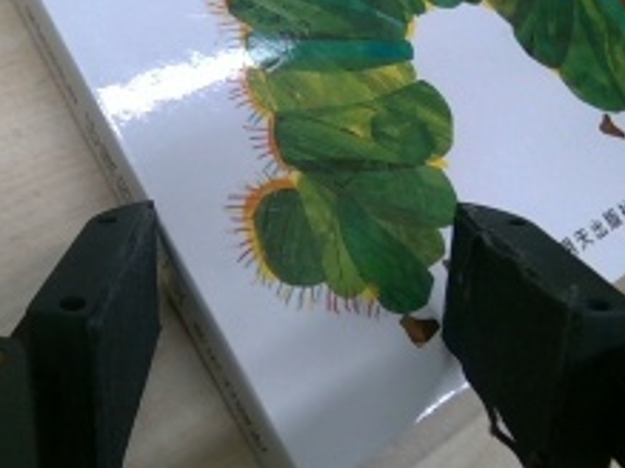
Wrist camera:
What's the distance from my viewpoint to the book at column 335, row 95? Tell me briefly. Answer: 0.111 m or so.
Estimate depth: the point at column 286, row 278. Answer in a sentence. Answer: It's 0.095 m away.
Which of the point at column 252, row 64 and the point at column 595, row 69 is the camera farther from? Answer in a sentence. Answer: The point at column 595, row 69 sits farther back.
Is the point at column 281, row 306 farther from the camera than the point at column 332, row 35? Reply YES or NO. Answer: NO
